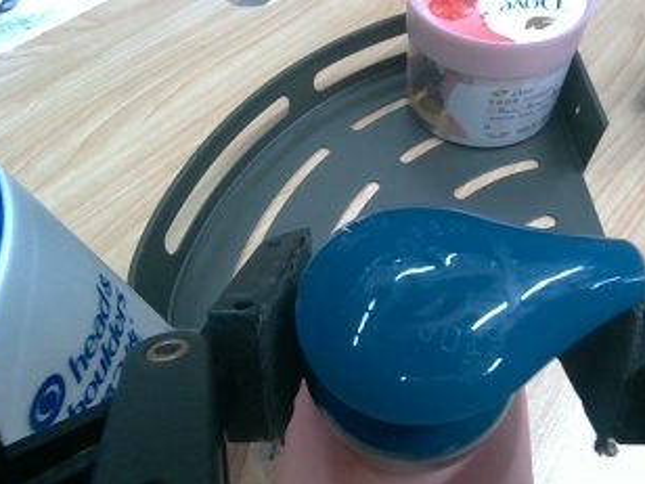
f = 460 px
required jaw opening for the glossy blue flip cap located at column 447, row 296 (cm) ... 5
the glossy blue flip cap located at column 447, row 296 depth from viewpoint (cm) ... 7
